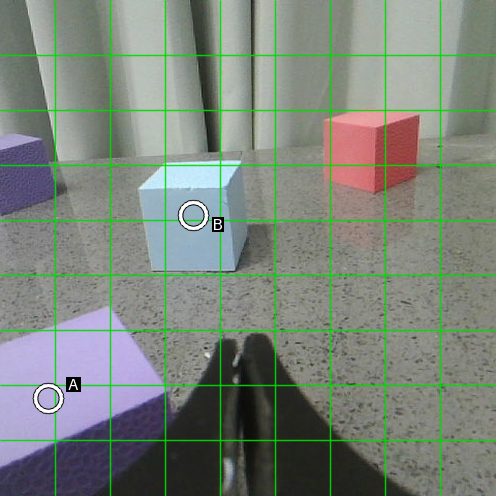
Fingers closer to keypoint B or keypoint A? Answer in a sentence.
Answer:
Keypoint A is nearer.
